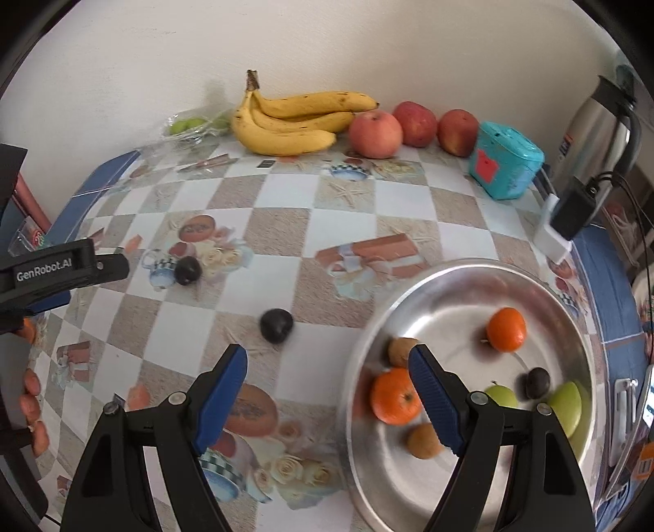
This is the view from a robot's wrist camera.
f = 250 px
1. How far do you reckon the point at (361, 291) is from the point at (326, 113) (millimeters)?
286
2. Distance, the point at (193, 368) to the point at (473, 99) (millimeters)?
547
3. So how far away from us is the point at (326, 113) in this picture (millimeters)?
318
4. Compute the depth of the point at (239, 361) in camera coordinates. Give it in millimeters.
102
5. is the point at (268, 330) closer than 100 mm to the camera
no
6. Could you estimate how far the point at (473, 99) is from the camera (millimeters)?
295
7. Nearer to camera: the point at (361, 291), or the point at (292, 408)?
point at (292, 408)
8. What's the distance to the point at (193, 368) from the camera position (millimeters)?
174
